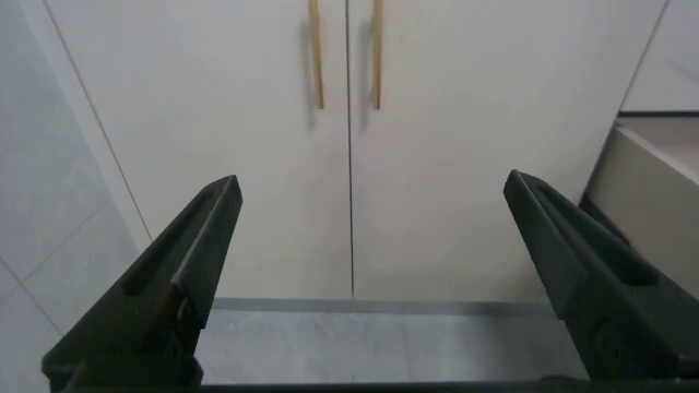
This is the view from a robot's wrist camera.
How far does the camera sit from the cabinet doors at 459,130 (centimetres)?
Approximately 53.4 cm.
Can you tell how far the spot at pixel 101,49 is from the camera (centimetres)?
Approximately 48.3 cm.
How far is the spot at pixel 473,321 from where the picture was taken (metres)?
Approximately 0.835 m.
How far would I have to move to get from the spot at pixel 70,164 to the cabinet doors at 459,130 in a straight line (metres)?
Approximately 0.591 m.
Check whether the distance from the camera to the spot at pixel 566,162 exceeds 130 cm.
No.
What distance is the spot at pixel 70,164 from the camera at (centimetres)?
Approximately 54.0 cm.
